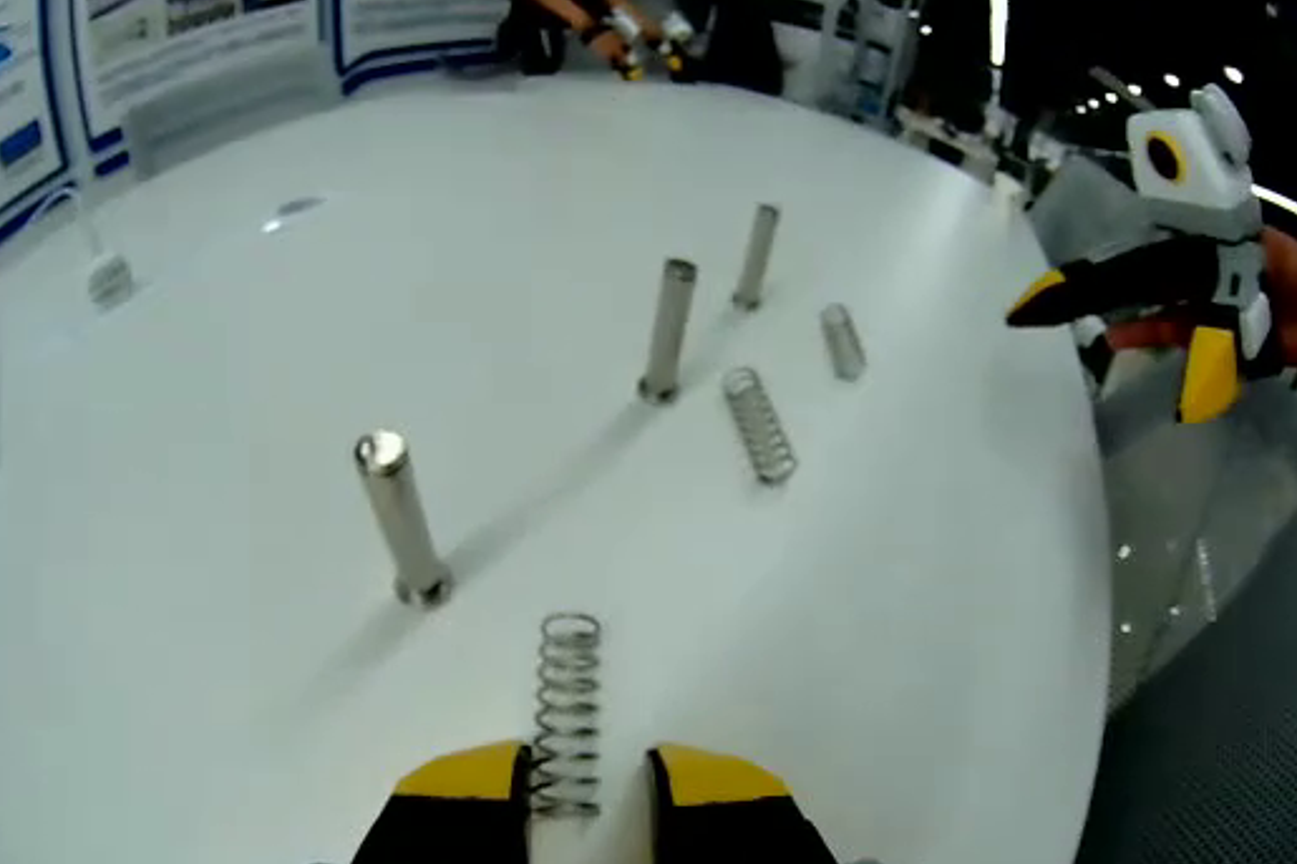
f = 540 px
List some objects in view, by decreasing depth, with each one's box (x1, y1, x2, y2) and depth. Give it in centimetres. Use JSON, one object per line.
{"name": "silver metal pin", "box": [733, 204, 781, 310], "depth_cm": 25.9}
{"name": "silver metal pin", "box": [821, 302, 866, 380], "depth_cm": 23.1}
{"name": "silver metal pin", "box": [637, 259, 698, 403], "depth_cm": 20.4}
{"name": "metal spring", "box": [723, 368, 798, 484], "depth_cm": 18.7}
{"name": "metal spring", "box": [529, 612, 602, 819], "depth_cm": 11.9}
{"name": "silver metal pin", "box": [353, 431, 453, 607], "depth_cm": 10.3}

